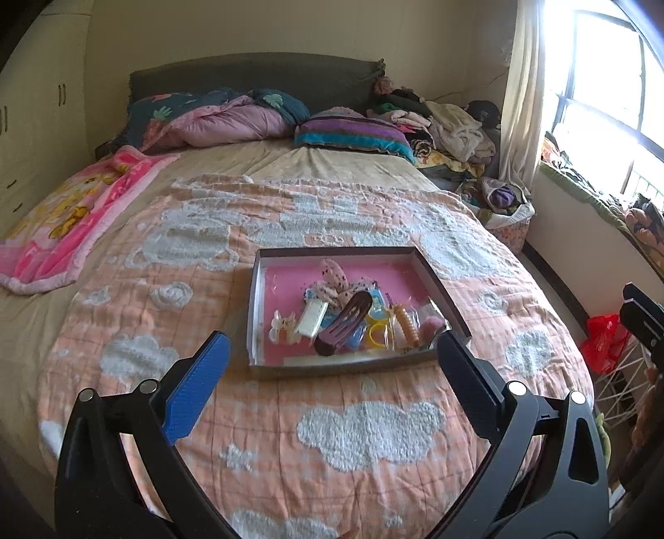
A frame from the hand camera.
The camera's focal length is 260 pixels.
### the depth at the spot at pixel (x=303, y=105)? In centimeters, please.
Around 123.8cm.

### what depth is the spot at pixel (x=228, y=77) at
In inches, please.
Around 58.7in.

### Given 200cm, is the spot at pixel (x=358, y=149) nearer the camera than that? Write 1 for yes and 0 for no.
1

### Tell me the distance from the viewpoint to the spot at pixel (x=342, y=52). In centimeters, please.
Around 161.5cm.

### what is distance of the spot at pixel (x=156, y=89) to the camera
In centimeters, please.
Around 134.7cm.

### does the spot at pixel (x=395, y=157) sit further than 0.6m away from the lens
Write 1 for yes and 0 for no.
1

